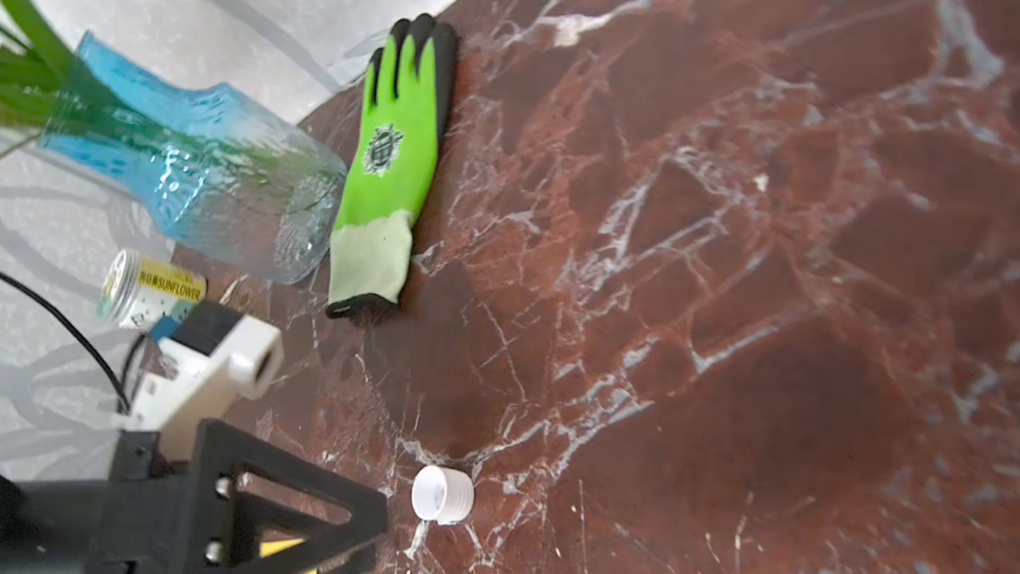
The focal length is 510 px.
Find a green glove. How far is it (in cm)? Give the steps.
Location: (411, 67)
Endpoints: (361, 308), (423, 14)
Size in the image = √((423 - 361)² + (308 - 14)²) = 300 px
True size ≈ 23.0 cm
Distance = focal length × true size / size in the image = 510 × 23.0 / 300 = 39.1 cm
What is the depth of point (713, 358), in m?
0.206
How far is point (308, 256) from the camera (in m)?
0.443
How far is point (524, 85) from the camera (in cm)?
33.4
